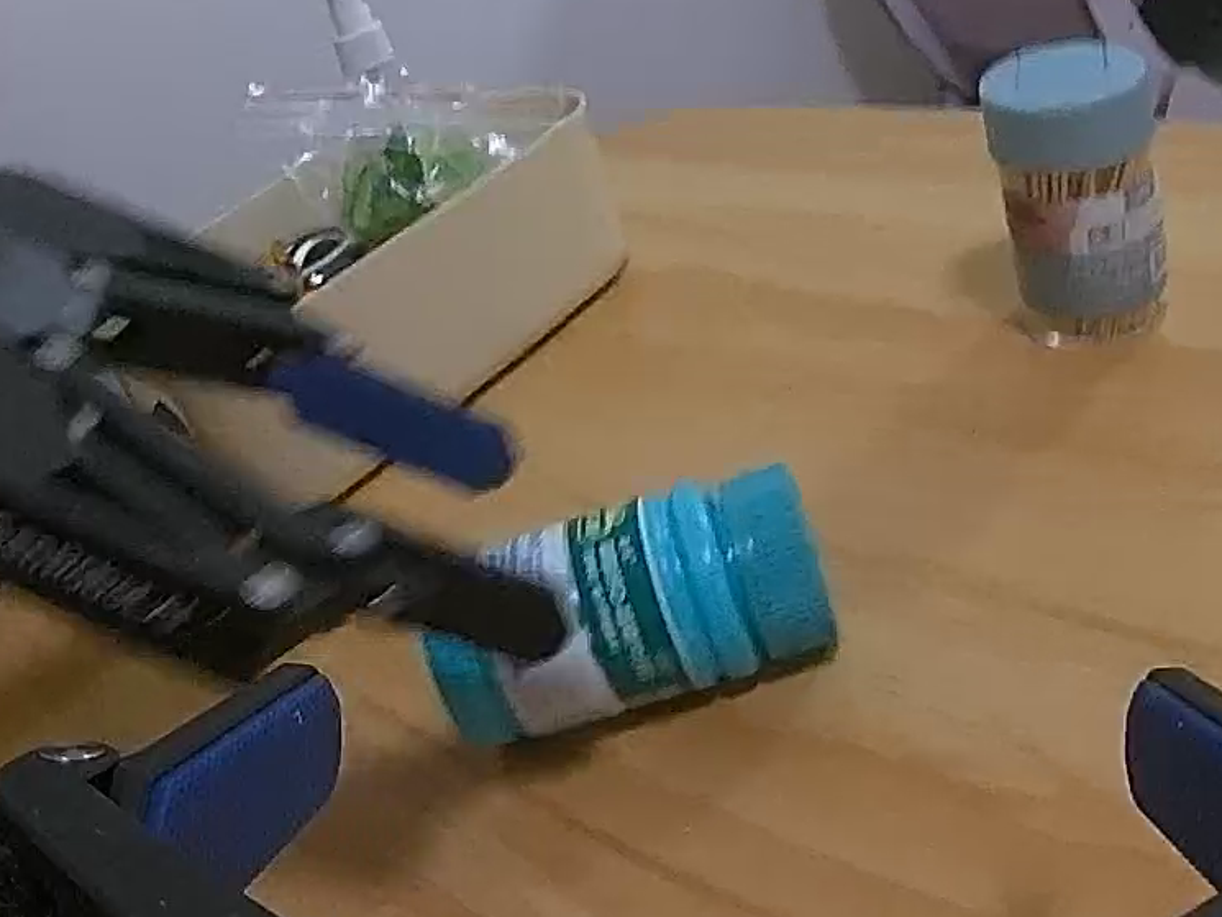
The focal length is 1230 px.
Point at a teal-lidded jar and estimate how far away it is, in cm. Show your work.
Position in the image: (693, 586)
Opposite edges: (595, 512), (649, 702)
Size in the image = sqrt((649 - 595)^2 + (702 - 512)^2) = 198 px
Real size ≈ 4.4 cm
Depth = focal length * real size / size in the image = 1230 * 4.4 / 198 = 27.3 cm
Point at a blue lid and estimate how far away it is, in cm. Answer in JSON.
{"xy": [1066, 105], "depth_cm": 31.8}
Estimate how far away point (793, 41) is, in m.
1.36
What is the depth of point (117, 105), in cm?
89.3
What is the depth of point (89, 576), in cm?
16.0
